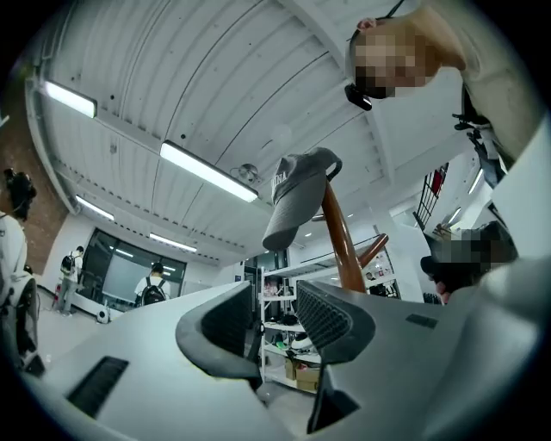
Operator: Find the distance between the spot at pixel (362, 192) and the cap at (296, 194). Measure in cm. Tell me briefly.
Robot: Estimated: 241 centimetres.
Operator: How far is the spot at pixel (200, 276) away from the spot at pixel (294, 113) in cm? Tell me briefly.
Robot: Just about 531 centimetres.
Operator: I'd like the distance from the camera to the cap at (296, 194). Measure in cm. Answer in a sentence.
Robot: It's about 19 centimetres away.
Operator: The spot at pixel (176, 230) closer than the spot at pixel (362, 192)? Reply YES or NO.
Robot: NO
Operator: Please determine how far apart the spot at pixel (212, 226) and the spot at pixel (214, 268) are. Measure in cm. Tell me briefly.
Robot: Around 285 centimetres, point to point.
